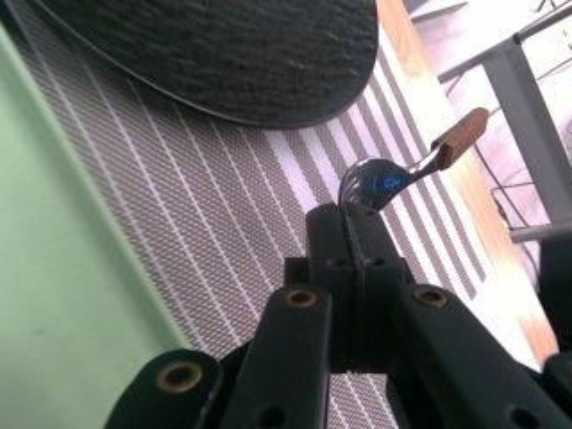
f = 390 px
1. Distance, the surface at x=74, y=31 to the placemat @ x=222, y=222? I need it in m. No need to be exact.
0.08 metres
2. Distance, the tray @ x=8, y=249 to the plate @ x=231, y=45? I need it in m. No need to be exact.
0.11 metres
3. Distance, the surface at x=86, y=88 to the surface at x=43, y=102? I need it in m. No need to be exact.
0.03 metres
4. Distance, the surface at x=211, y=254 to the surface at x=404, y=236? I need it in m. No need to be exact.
0.13 metres
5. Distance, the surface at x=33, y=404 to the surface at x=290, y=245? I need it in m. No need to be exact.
0.11 metres
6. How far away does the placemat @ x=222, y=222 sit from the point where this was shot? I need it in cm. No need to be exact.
16 centimetres
